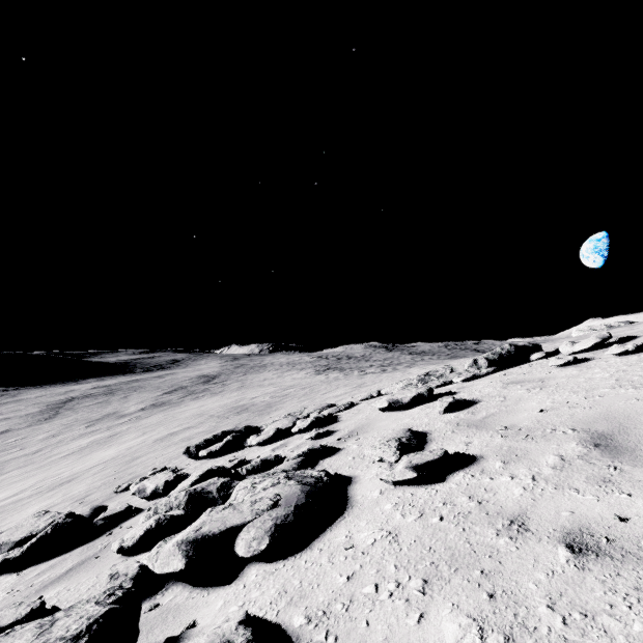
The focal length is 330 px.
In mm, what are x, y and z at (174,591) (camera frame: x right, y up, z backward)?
(-1227, -2276, -2791)

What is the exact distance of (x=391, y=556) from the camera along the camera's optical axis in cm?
223

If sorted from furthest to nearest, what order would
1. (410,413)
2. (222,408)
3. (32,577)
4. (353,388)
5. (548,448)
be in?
(222,408) > (353,388) > (410,413) > (32,577) > (548,448)

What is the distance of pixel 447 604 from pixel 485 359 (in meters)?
7.43

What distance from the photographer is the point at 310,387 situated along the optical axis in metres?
26.5

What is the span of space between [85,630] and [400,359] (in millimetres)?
61511

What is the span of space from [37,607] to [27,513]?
8.63 metres

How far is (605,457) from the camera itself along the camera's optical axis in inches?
100

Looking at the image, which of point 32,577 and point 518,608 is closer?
point 518,608

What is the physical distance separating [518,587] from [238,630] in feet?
4.88

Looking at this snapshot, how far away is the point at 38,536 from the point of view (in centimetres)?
515

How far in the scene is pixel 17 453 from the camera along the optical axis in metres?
23.0

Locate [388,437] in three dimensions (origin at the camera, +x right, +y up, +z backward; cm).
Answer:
(94, -164, -464)

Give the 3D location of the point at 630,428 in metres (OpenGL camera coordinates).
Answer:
(2.67, -0.94, -2.85)

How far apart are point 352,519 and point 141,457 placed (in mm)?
12894

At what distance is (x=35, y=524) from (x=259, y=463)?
3793 millimetres

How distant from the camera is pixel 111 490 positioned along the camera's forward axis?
883 cm

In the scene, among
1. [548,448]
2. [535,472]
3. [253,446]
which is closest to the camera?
[535,472]

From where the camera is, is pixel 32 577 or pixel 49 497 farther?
pixel 49 497

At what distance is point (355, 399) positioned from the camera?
11730 millimetres

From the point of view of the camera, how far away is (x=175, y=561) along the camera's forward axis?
9.07 feet

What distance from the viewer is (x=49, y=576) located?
4251 mm

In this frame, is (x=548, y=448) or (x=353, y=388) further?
(x=353, y=388)
